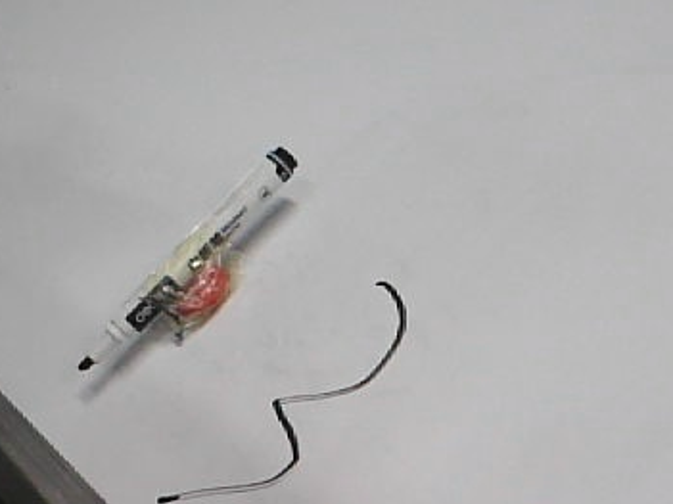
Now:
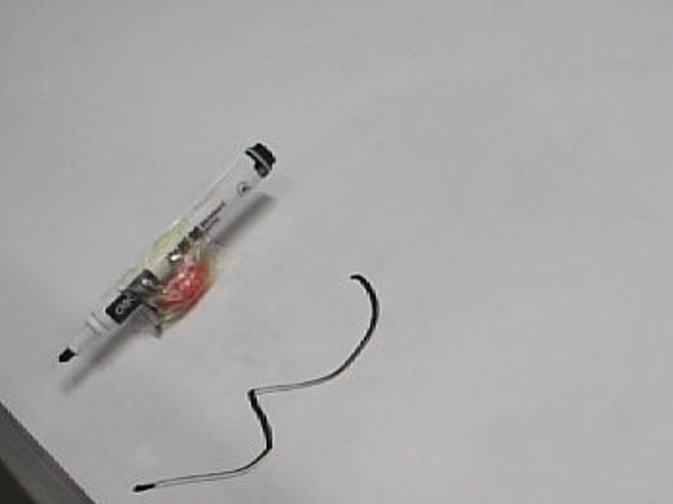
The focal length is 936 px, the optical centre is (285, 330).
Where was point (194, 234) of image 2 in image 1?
[215, 240]
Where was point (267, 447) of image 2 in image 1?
[294, 458]
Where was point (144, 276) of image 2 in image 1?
[165, 283]
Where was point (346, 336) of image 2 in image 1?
[373, 344]
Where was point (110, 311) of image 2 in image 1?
[130, 319]
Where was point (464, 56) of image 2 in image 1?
[489, 58]
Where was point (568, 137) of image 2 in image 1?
[598, 141]
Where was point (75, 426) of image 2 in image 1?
[95, 435]
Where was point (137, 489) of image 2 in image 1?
[160, 501]
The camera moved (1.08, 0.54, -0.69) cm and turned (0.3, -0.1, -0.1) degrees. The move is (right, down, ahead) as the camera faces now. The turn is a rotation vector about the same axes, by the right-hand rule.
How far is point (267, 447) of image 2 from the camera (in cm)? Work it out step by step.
Match in image 1: (294, 458)
Lens distortion: small
Without the rotation = (294, 458) rotated by (-0.3, 0.1, 0.1) degrees = (295, 463)
Disparity in x = 295 − 267 = 28 px
Pixels from centre = 295 − 285 = 10 px
Depth = (focal length × move right − pixels from centre × move ahead) ÷ disparity = (936 × 1.08 − 10 × (-0.69)) ÷ 28 = (1010.88 − (-6.9)) ÷ 28 = 1017.78 ÷ 28 = 36.3 cm
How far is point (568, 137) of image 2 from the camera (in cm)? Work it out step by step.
Match in image 1: (598, 141)
Lens distortion: small
Without the rotation = (598, 141) rotated by (-0.3, 0.1, 0.1) degrees = (600, 147)
Disparity in x = 600 − 568 = 32 px
Pixels from centre = 600 − 285 = 315 px
Depth = (focal length × move right − pixels from centre × move ahead) ÷ disparity = (936 × 1.08 − 315 × (-0.69)) ÷ 32 = (1010.88 − (-217.35)) ÷ 32 = 1228.23 ÷ 32 = 38.4 cm
